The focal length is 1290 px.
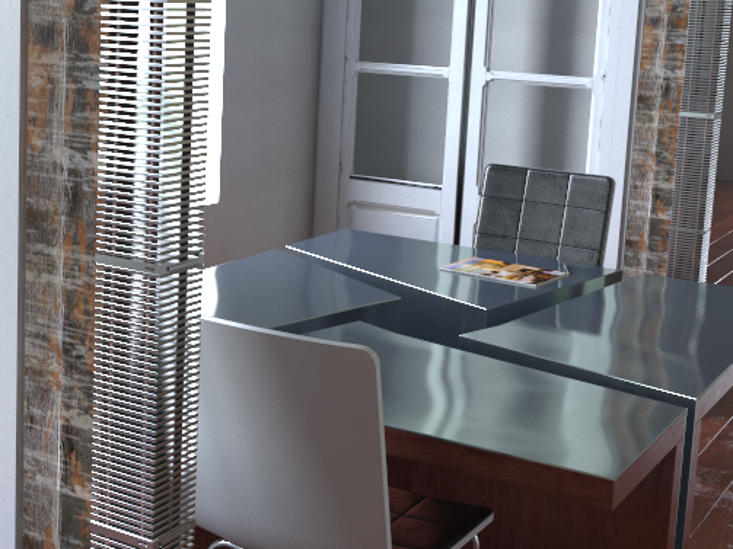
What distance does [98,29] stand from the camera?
174 centimetres

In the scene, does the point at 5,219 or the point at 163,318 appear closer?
the point at 163,318

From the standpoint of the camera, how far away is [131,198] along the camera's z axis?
1752 millimetres

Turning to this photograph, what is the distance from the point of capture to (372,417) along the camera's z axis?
2.09 meters

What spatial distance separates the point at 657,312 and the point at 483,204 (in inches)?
36.6

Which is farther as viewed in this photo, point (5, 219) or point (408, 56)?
point (408, 56)

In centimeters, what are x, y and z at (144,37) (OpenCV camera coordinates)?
(-30, -32, 172)

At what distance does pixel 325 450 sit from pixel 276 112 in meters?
2.92

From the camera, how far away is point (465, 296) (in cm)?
355

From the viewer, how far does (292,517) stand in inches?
88.4

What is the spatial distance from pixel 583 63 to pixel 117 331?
355 centimetres

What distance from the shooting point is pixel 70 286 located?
6.04 feet

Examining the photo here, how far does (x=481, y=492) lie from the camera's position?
2.98 m

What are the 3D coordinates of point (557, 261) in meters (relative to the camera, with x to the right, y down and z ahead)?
(0.58, -0.04, 4.08)

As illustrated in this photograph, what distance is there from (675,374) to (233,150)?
7.22 feet

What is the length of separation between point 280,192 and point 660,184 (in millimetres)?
1418

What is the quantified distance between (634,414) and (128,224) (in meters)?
1.29

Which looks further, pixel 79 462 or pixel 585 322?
pixel 585 322

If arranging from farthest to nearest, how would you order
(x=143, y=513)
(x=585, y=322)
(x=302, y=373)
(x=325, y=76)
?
(x=325, y=76), (x=585, y=322), (x=302, y=373), (x=143, y=513)

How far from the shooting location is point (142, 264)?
1.74 meters

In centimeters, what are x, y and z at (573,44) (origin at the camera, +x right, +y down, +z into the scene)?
(79, -89, 503)

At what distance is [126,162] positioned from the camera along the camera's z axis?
1726 mm

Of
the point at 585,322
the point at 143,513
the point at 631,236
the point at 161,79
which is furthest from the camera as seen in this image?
the point at 631,236
